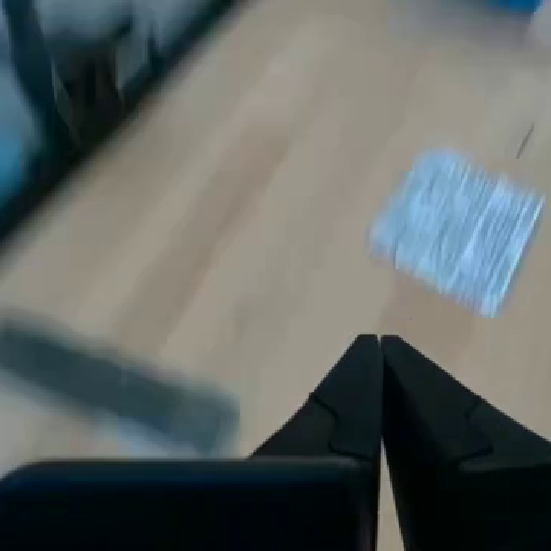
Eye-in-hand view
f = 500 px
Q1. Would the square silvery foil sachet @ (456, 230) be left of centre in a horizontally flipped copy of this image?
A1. yes

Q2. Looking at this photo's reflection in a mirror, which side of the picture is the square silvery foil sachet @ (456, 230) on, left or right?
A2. left

